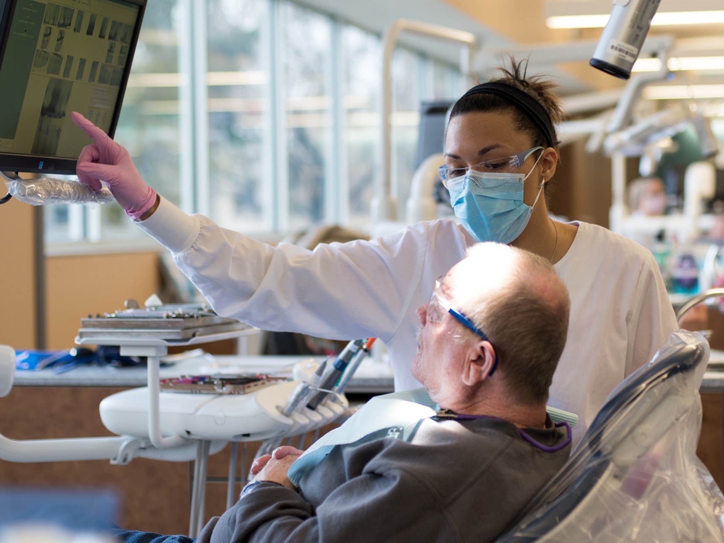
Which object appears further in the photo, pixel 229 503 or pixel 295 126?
pixel 295 126

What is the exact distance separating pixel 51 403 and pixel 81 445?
73 cm

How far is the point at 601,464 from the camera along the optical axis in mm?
1145

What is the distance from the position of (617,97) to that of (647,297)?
4.53m

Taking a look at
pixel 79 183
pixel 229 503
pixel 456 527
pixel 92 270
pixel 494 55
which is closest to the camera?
pixel 456 527

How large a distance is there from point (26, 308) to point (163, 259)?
5.94 ft

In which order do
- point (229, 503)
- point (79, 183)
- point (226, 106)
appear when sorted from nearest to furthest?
1. point (79, 183)
2. point (229, 503)
3. point (226, 106)

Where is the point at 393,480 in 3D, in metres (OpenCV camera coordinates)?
(0.04, 0.29, 1.09)

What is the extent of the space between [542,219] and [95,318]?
3.25 ft

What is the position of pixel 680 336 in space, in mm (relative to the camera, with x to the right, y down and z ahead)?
(563, 115, 1381)

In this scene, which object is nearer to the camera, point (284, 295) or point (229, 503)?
point (284, 295)

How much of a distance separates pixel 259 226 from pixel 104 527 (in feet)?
18.5

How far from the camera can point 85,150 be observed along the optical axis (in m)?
1.41

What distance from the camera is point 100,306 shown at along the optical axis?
476 cm

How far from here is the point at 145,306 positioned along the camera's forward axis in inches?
81.1

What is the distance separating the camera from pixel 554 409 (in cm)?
141

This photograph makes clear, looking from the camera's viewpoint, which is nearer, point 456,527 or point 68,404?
point 456,527

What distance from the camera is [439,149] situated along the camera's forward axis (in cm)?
350

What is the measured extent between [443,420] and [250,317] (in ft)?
1.76

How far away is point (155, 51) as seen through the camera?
539cm

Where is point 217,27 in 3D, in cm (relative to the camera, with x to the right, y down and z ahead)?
(-111, -187, 602)

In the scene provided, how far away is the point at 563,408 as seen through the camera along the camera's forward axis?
156 cm

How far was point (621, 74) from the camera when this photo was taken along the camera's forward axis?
5.64ft
